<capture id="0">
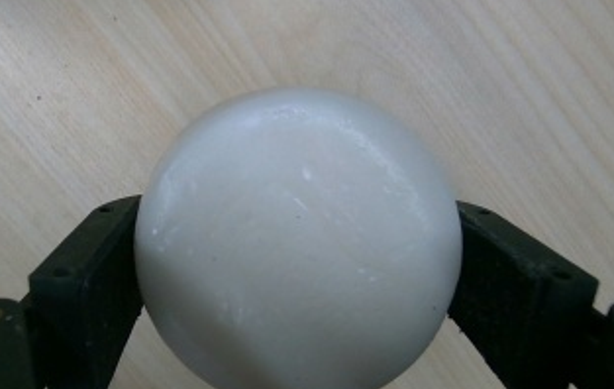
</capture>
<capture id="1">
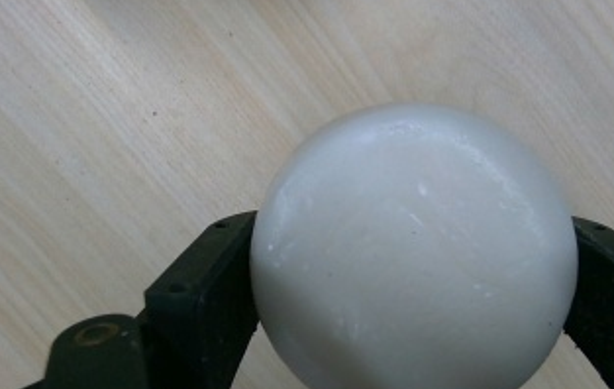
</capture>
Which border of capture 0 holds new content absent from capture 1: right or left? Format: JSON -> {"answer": "right"}
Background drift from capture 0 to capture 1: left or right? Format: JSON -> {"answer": "right"}
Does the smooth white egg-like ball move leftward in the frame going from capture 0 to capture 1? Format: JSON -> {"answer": "no"}
